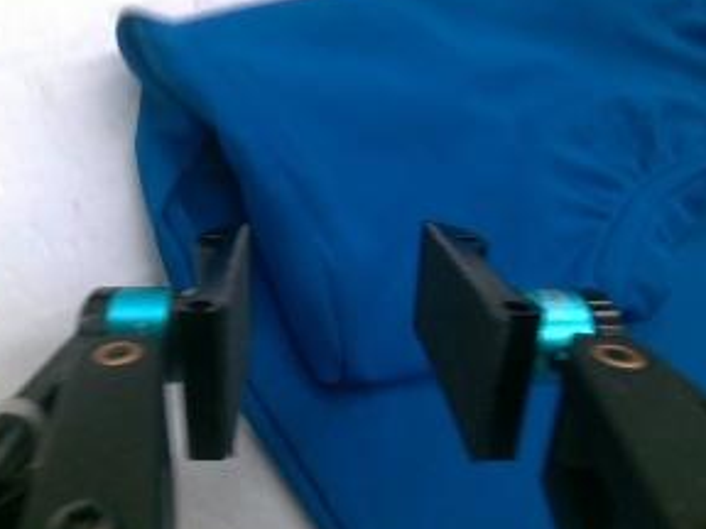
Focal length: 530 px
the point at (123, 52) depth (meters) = 0.143
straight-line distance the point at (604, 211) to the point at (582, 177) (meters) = 0.014
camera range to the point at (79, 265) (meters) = 0.117
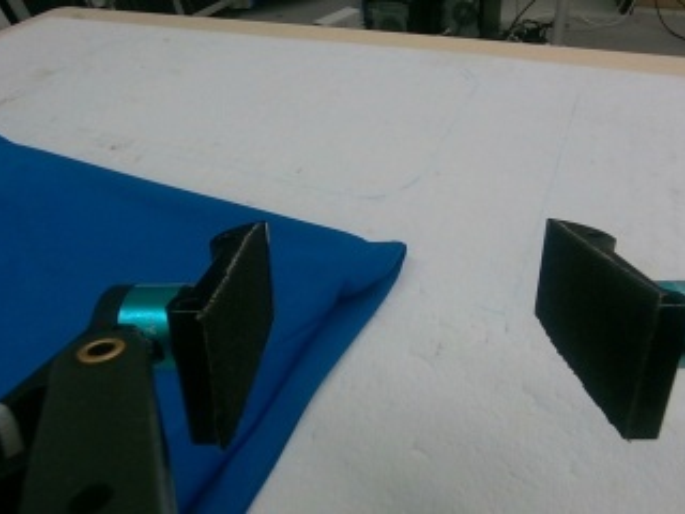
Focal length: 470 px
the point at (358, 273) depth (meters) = 0.216
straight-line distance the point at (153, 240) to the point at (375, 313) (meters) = 0.134
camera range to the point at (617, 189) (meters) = 0.246
